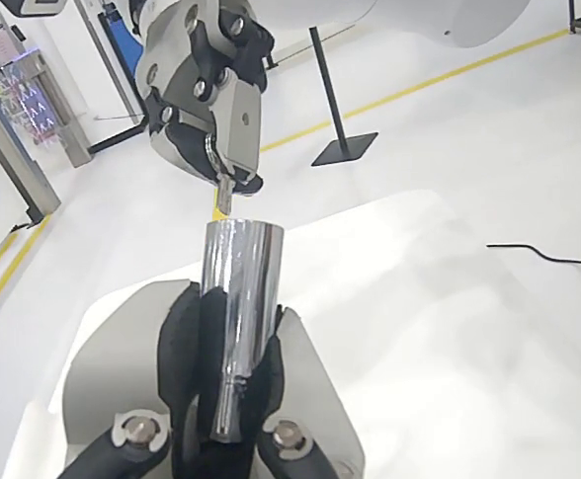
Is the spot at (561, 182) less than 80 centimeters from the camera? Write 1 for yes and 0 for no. 0
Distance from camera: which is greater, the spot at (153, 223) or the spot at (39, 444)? the spot at (153, 223)
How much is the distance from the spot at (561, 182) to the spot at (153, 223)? 197 centimeters
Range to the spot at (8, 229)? 342 centimeters
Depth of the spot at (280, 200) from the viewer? 253 centimeters
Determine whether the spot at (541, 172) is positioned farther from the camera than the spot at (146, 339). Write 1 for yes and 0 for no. 1
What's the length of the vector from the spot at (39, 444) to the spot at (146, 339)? 52 centimeters
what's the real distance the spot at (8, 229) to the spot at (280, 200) 232 centimeters
